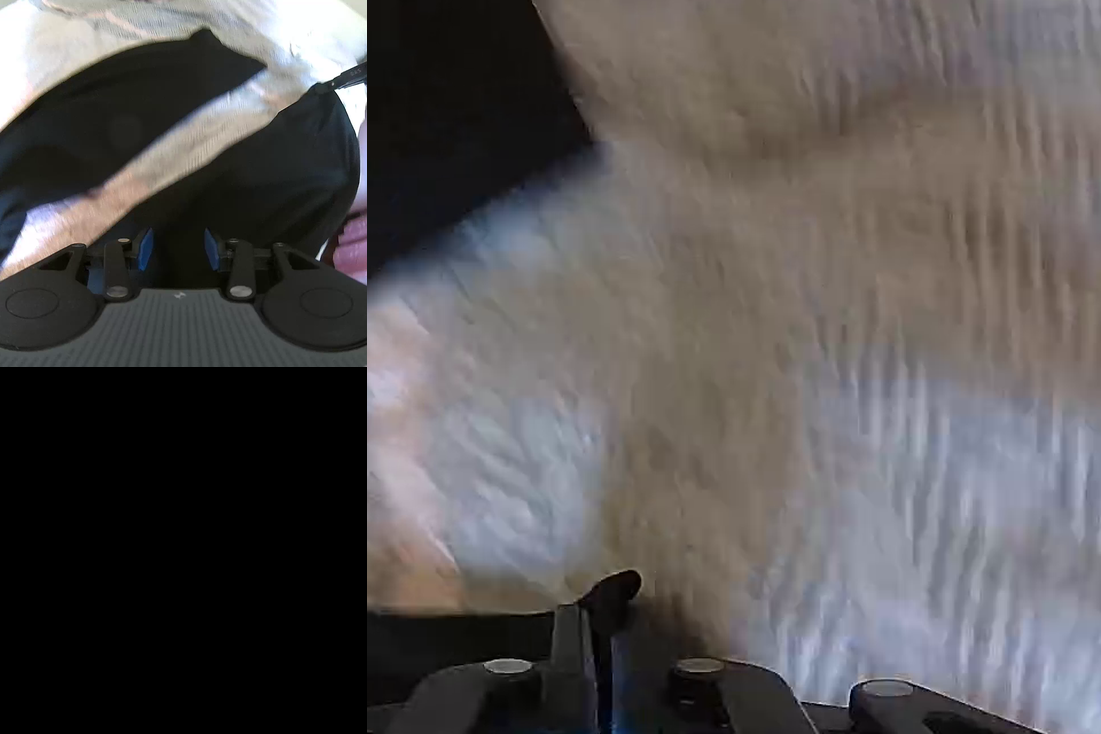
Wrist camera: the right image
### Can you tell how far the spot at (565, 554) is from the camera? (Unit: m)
Approximately 0.196 m.

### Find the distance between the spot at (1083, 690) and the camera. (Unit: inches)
6.0 in or so.

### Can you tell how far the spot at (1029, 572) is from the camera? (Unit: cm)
16.4 cm from the camera.

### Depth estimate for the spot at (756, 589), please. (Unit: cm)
About 17.9 cm from the camera.

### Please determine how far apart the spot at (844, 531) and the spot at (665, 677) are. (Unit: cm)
Approximately 8.5 cm.

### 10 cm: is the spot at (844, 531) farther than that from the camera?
yes

